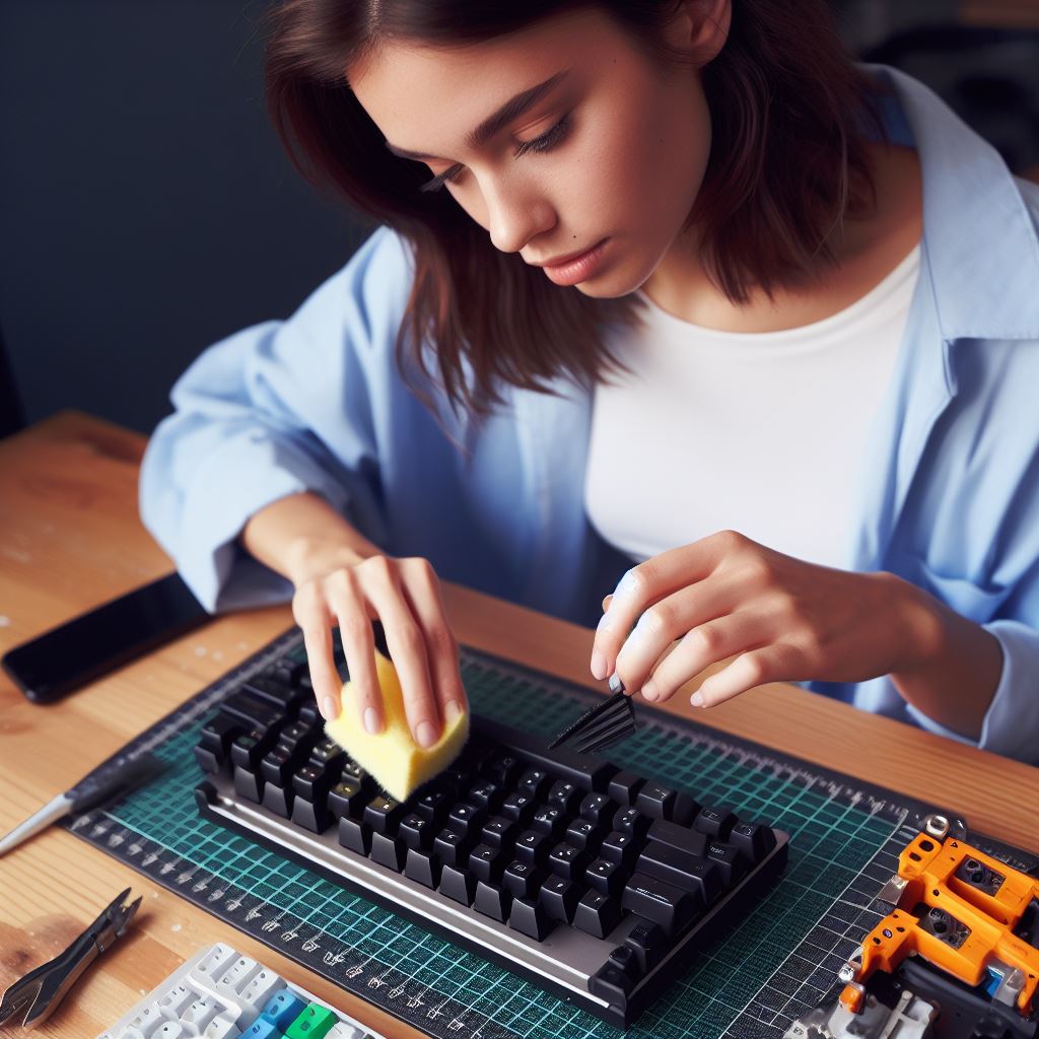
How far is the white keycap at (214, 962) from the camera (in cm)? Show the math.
Edge pixels: (228, 946), (200, 976)
Actual span ≈ 2.4 cm
Span in pixels = √((228 - 200)² + (976 - 946)²) = 41 px
Focal length ≈ 1180 px
Depth = focal length · actual span / span in pixels = 1180 · 2.4 / 41 = 69.1 cm
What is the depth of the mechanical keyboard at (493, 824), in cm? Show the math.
Edge pixels: (228, 694), (709, 936)
Actual span ≈ 34.0 cm
Span in pixels = √((709 - 228)² + (936 - 694)²) = 538 px
Depth = focal length · actual span / span in pixels = 1180 · 34.0 / 538 = 74.6 cm
